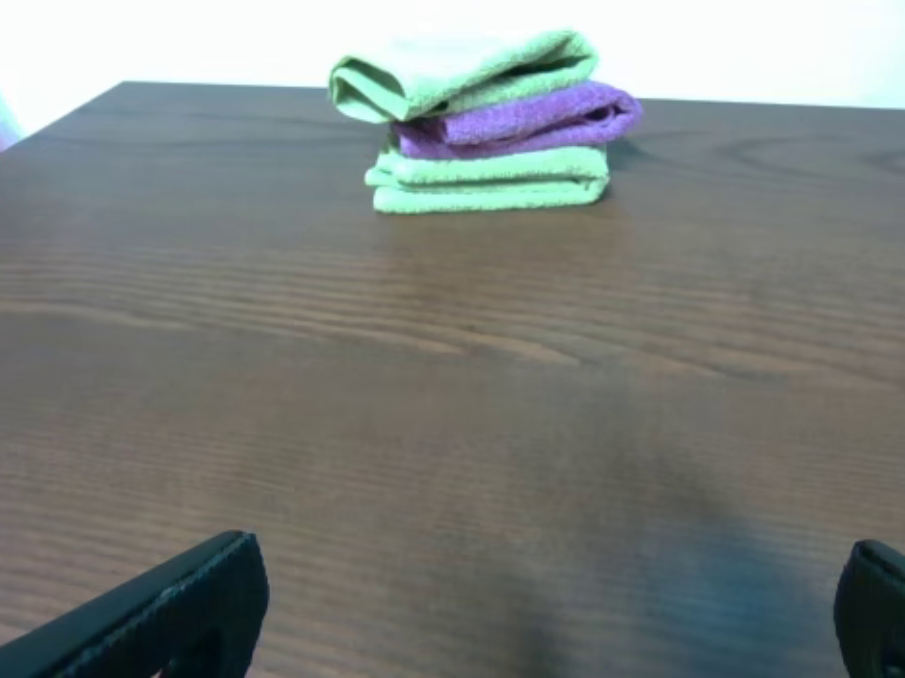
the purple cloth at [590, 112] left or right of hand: right
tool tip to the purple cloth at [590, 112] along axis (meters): 0.369
